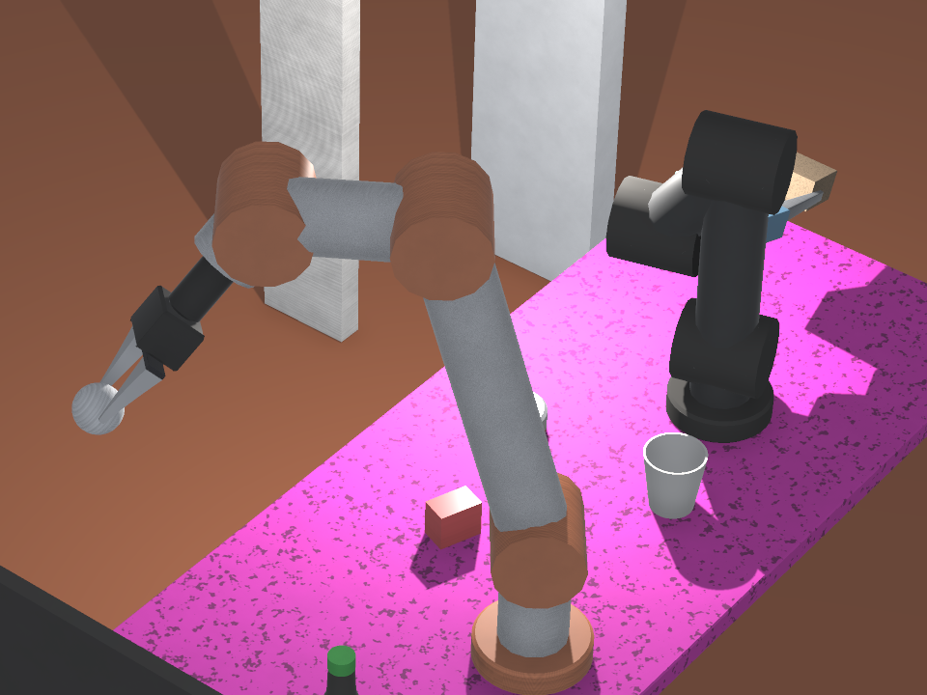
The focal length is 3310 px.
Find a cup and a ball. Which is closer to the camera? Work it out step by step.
Cup: at (673, 473), depth ≈ 395.9 cm
Ball: at (94, 407), depth ≈ 356.1 cm
Comparison: 356.1 < 395.9
Closer: ball
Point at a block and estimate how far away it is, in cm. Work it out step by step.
Location: (453, 517)
Endpoints: (444, 495), (462, 539)
Size in pixels = √((462 - 444)² + (539 - 495)²) = 48 px
Real size ≈ 5.9 cm
Depth = focal length × real size / size in pixels = 3310 × 5.9 / 48 = 406.9 cm
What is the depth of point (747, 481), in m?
4.076
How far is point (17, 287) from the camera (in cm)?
538.9
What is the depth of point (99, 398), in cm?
356.4
